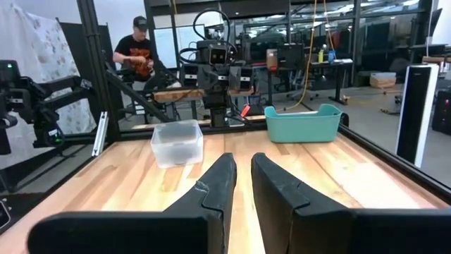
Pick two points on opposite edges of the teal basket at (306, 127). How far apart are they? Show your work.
Actual span ≈ 18.5 cm
Edge pixels: (267, 126), (339, 122)
Span in pixels = sqrt((339 - 267)^2 + (126 - 122)^2) = 72 px
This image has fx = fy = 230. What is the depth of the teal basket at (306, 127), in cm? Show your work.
Distance = focal length * actual span / span in pixels = 230 * 18.5 / 72 = 59.1 cm
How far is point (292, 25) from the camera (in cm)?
379.5
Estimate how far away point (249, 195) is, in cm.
42.3
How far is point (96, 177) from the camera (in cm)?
53.6
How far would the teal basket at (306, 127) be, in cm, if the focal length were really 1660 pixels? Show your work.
Distance = focal length * actual span / span in pixels = 1660 * 18.5 / 72 = 426.5 cm
